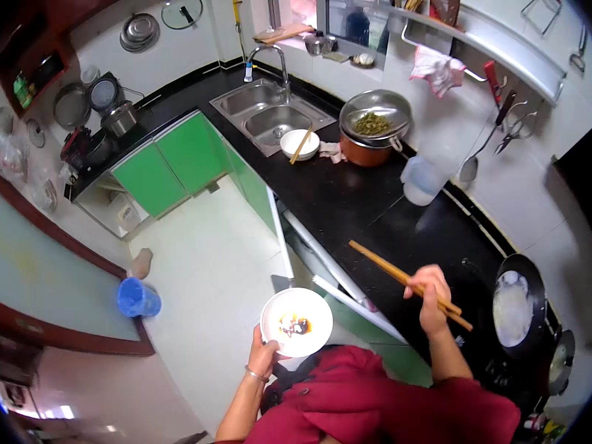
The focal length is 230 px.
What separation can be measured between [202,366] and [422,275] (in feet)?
4.45

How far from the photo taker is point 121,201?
4.728 feet

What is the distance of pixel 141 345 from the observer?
1099 millimetres

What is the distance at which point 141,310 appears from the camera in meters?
1.11

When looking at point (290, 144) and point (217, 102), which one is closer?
point (290, 144)

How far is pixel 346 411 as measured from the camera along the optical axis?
0.647ft

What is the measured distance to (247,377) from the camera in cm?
35.2

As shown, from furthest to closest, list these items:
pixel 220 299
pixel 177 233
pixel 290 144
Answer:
1. pixel 177 233
2. pixel 220 299
3. pixel 290 144

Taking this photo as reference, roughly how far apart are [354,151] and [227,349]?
1.25 m

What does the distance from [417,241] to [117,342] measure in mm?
1775

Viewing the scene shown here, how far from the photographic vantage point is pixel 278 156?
92.2 cm

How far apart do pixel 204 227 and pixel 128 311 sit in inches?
34.13

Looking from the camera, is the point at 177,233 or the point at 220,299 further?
the point at 177,233

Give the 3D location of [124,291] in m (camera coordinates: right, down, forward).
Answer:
(-1.099, 0.457, 1.110)

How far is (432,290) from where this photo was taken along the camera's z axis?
0.26 m

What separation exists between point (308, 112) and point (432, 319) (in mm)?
1090

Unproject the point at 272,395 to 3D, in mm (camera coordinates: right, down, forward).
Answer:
(-54, 418, 428)

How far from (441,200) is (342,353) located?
703 millimetres

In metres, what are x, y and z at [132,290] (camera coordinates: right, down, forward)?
(-1.050, 0.449, 1.140)

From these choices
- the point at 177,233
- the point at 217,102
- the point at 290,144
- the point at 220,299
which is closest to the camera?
the point at 290,144

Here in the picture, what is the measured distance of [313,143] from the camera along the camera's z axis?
0.88 m

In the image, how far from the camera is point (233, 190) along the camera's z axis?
1.79 meters

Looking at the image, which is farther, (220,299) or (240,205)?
(240,205)
